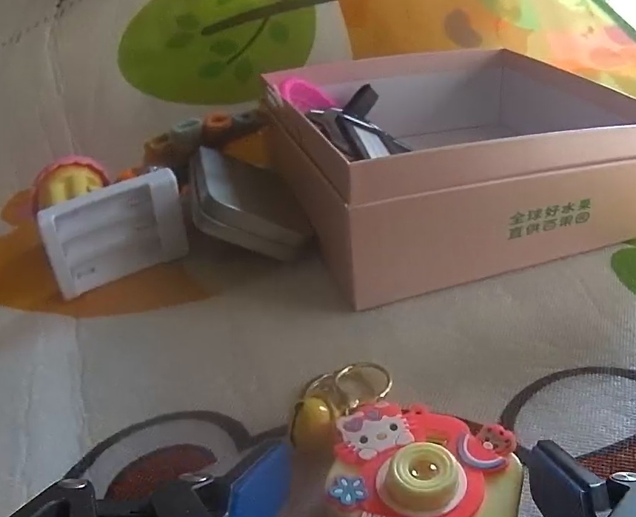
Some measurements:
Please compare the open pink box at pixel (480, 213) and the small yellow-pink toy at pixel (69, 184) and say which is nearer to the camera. the open pink box
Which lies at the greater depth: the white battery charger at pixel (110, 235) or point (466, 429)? the white battery charger at pixel (110, 235)
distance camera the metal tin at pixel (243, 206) 0.261 m
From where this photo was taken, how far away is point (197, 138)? 0.317 m
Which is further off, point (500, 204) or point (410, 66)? point (410, 66)
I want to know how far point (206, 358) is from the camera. 0.227 m
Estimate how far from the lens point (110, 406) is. 0.208 m
